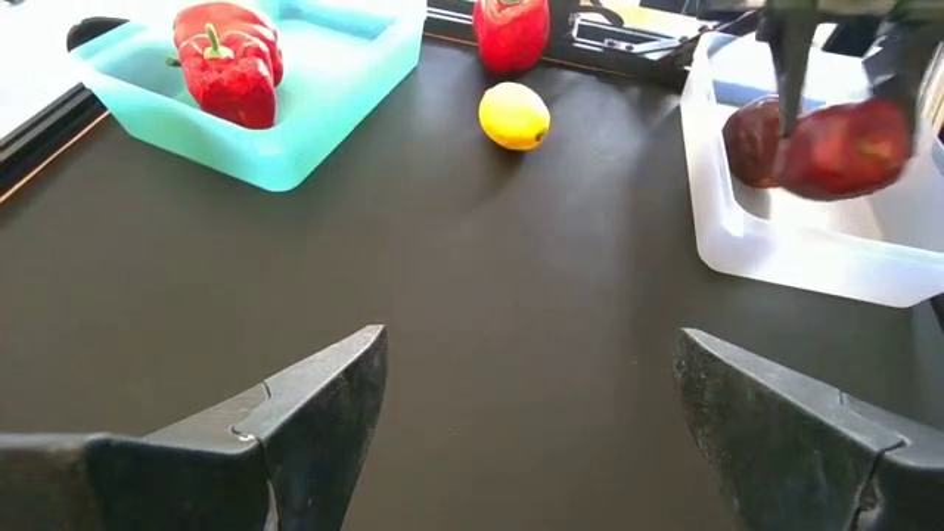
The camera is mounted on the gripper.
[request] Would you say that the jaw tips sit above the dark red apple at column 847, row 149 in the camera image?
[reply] no
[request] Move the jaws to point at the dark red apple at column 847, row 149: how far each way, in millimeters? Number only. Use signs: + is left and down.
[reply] [-212, -27]
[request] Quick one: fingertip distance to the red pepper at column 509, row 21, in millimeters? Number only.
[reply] 430
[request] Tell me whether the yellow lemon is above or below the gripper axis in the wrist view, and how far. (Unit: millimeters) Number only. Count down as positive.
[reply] -46
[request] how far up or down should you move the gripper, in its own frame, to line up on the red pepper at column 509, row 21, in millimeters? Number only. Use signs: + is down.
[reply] -124
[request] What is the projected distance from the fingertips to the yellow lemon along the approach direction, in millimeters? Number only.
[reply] 330
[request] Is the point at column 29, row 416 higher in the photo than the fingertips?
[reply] no
